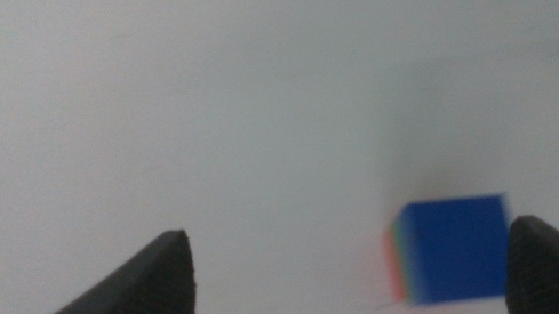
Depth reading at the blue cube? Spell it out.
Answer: Twenty-nine centimetres.
